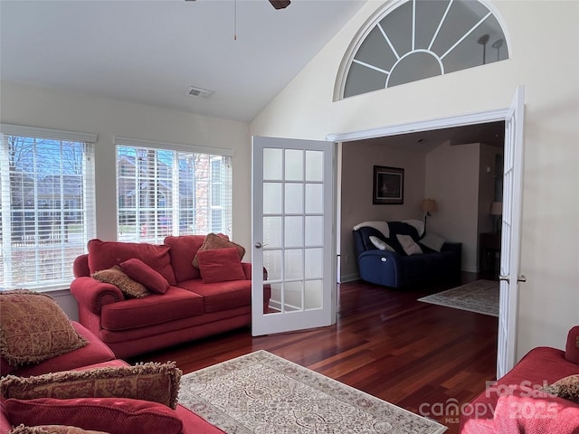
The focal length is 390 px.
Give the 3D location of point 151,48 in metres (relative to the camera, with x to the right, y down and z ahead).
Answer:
(-1.25, -1.53, 3.55)

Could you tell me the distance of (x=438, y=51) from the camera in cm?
335

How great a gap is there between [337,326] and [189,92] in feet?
9.88

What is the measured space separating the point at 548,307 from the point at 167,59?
3808 millimetres

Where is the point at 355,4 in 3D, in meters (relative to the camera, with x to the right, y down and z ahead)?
(0.63, -2.02, 3.71)

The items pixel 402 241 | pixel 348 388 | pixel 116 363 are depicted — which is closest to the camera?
pixel 116 363

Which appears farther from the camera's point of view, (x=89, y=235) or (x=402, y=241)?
(x=402, y=241)

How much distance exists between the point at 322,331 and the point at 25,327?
8.76 feet

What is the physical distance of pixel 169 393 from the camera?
1.34 metres

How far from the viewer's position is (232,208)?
17.0 feet

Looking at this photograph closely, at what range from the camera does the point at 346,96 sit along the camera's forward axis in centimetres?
407

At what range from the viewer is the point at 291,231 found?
13.1ft

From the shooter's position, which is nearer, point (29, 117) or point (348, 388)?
point (348, 388)

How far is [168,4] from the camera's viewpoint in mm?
3117

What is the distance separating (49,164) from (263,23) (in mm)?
2449

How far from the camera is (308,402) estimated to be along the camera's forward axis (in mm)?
2529

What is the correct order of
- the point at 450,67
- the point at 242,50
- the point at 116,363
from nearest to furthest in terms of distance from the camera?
the point at 116,363
the point at 450,67
the point at 242,50

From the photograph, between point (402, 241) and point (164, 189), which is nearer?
point (164, 189)

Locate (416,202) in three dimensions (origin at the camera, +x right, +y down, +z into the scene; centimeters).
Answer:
(260, -29, 798)

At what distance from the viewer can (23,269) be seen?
12.0 ft

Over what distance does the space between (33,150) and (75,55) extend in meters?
0.99

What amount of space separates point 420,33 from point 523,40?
3.04ft

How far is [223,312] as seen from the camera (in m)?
3.74
